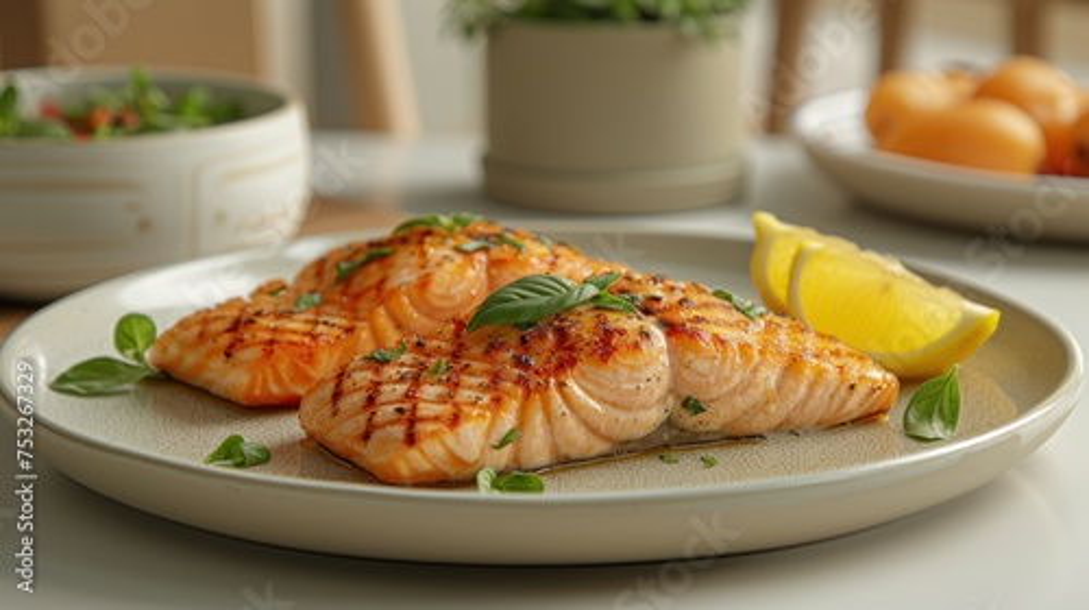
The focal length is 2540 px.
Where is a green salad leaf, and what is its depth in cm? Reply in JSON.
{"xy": [112, 367], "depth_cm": 69.9}
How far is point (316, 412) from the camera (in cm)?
63.9
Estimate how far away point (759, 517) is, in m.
0.590
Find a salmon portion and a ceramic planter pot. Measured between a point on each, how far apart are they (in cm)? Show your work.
Salmon portion: pixel (591, 386), depth: about 64.0 cm
Ceramic planter pot: pixel (613, 118), depth: about 99.9 cm
Offset across the image: about 9.5 cm
Depth offset = 99.9 - 64.0 = 35.9 cm
Straight-line distance = sqrt(offset across the image^2 + depth offset^2) = sqrt(9.5^2 + 35.9^2) = 37.1 cm
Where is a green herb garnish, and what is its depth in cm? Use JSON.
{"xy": [545, 299], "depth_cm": 65.9}
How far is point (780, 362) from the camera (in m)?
0.661
